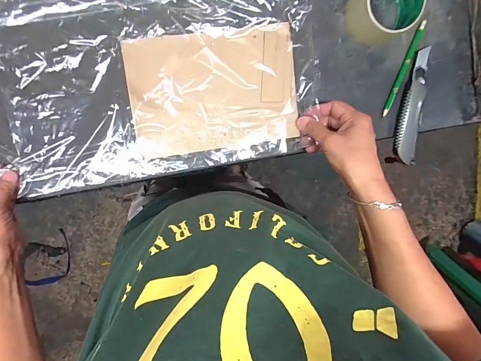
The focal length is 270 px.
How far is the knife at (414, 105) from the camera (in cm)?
42.8
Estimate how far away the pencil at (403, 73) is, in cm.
42.2
